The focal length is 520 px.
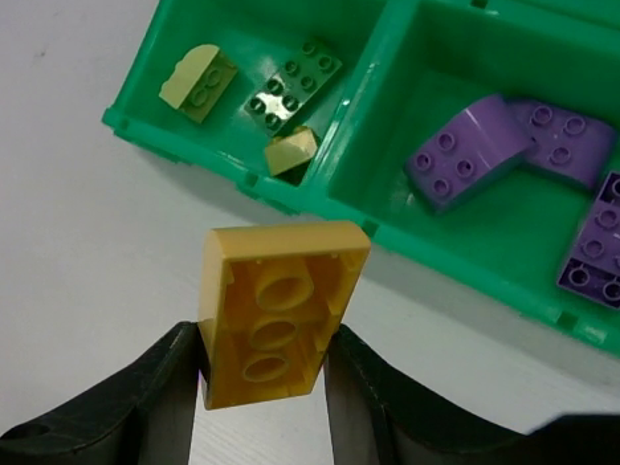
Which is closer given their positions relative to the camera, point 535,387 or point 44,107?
point 535,387

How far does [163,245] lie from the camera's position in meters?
0.36

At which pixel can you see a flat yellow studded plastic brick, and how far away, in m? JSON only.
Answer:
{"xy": [276, 293], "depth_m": 0.115}

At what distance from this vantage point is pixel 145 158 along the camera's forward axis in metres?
0.38

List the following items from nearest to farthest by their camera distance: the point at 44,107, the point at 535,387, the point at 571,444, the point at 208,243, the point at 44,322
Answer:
the point at 571,444
the point at 208,243
the point at 535,387
the point at 44,322
the point at 44,107

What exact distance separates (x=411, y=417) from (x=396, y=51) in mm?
205

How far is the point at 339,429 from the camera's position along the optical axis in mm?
109

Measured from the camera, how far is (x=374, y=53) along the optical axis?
0.826 ft

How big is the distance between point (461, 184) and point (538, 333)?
0.315 ft

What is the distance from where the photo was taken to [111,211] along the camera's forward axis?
0.38 metres

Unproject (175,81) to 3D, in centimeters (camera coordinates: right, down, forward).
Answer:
(-8.8, -9.8, 33.9)

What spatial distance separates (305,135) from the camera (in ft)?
1.01

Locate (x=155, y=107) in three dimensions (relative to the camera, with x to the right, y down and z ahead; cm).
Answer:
(-10.6, -8.6, 35.5)

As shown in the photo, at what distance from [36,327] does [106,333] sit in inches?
2.67

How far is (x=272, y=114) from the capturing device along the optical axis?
0.34m

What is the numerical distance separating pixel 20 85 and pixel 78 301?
0.20 m

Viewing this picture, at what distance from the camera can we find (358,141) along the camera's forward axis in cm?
25.5
